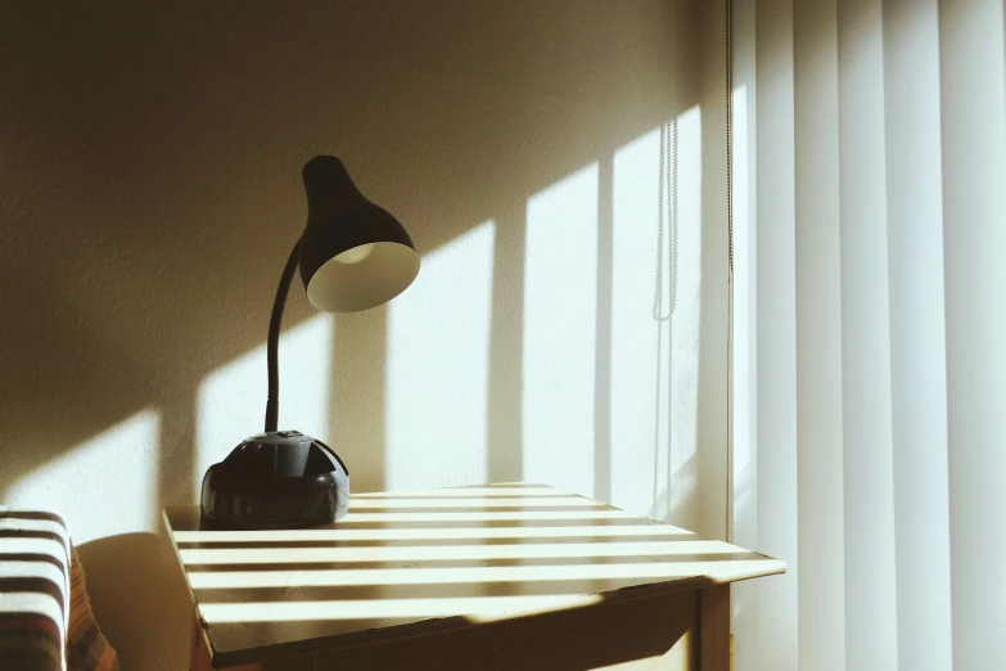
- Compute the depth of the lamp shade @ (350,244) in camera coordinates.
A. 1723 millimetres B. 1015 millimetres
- B
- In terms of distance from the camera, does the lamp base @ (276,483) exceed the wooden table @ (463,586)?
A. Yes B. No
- A
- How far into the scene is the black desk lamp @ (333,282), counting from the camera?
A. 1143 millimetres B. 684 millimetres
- A
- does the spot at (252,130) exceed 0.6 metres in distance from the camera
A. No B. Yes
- B
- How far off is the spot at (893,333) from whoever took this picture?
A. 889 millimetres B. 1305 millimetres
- B
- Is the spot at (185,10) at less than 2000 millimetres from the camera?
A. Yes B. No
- A
